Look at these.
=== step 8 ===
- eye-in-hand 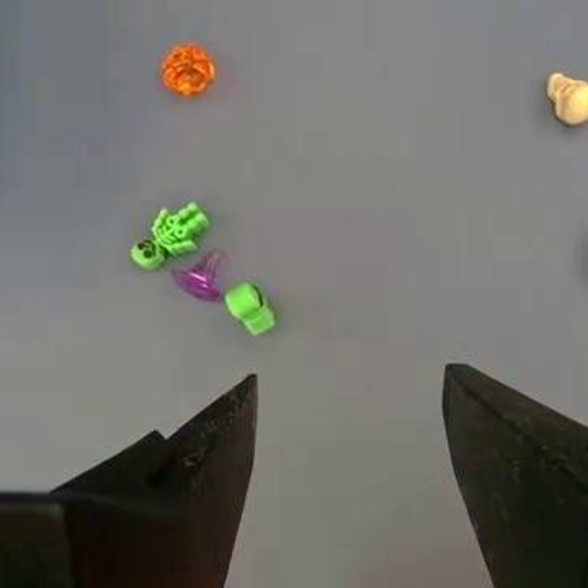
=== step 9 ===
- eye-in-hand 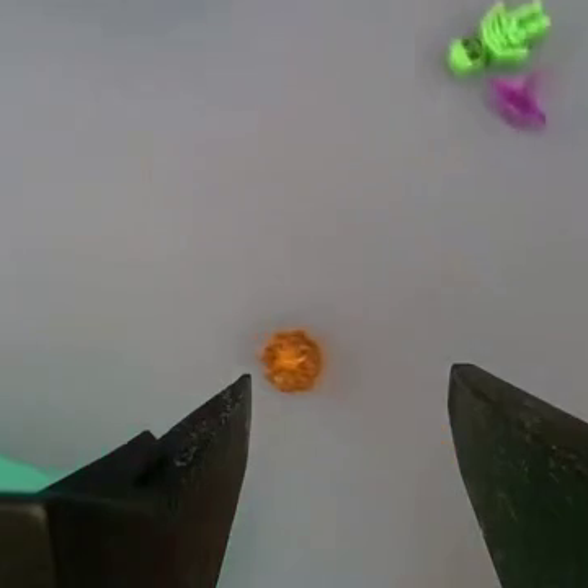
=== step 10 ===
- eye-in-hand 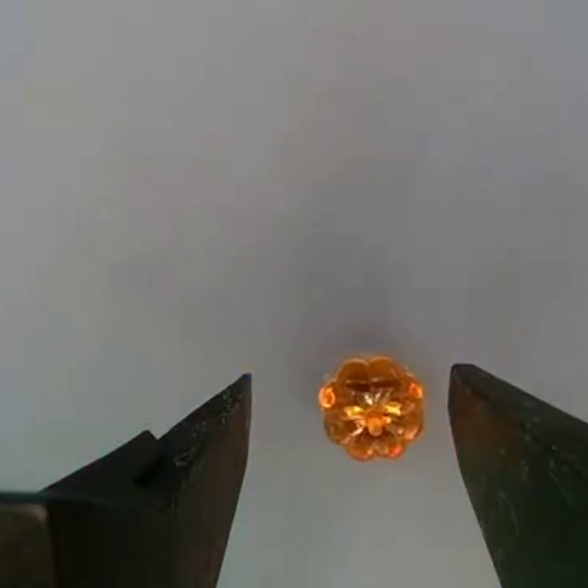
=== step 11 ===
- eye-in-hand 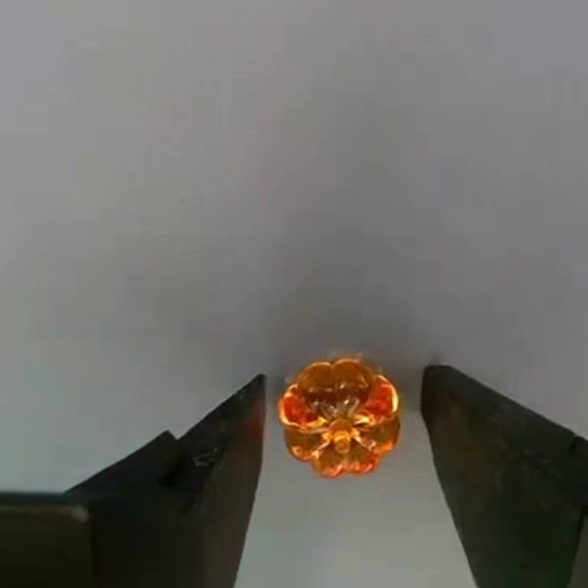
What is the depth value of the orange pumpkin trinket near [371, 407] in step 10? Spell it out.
Twelve centimetres.

